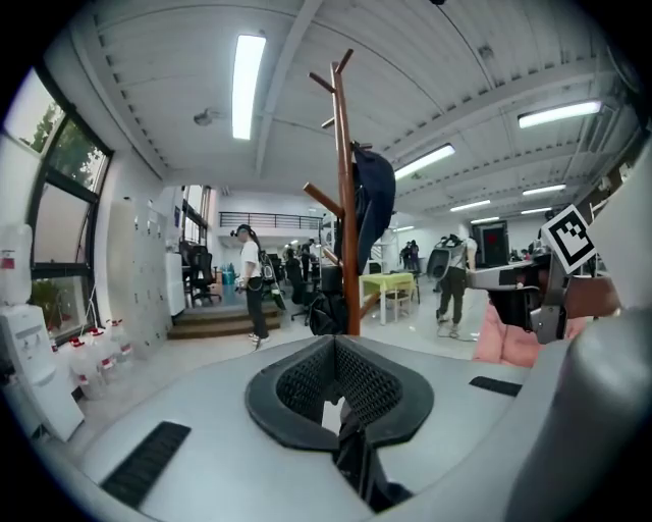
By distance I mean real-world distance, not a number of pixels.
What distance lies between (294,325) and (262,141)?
2.75 m

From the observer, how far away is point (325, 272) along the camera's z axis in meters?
0.28

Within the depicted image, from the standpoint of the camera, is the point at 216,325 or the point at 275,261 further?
the point at 275,261

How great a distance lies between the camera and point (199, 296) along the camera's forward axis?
109.20 inches

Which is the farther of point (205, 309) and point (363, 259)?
point (205, 309)

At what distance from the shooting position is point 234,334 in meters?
1.95

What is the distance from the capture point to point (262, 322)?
6.086 ft

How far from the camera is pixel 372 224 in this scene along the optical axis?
0.863ft

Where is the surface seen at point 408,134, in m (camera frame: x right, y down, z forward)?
(1.159, -1.847, 1.739)

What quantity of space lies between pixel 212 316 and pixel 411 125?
4096 mm

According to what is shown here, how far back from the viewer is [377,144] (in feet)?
6.69

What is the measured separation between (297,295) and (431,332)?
2.09 metres

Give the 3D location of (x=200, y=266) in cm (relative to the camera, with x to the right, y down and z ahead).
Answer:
(-257.7, 13.1, 257.6)

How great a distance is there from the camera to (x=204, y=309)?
2.28 metres

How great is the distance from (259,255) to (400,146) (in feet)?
8.70

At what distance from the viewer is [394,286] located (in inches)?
87.77

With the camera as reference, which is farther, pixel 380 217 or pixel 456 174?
pixel 456 174

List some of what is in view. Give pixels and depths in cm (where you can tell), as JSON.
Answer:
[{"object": "rack", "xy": [348, 255], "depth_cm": 28.6}, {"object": "black strap", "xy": [359, 464]}]
